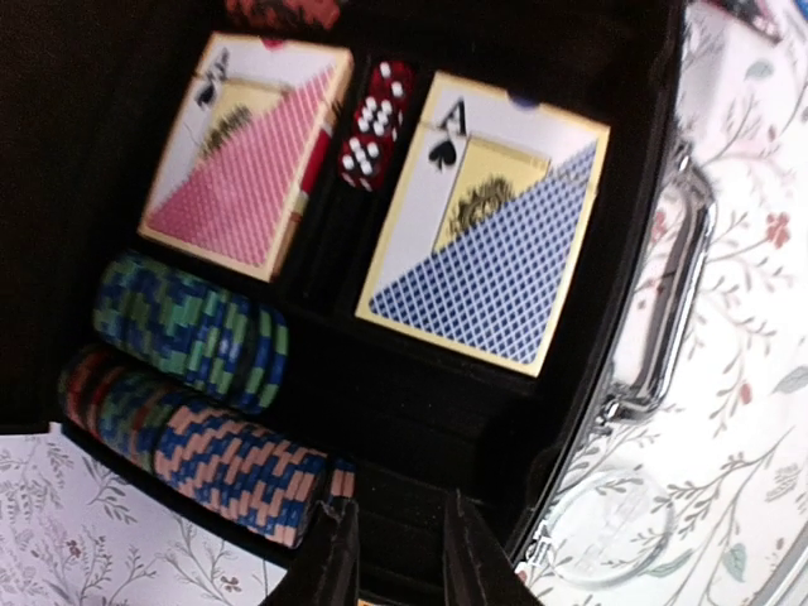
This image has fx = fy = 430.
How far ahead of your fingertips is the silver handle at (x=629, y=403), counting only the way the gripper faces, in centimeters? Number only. 5.5
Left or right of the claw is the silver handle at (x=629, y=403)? right
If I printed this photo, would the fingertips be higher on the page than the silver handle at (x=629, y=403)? no
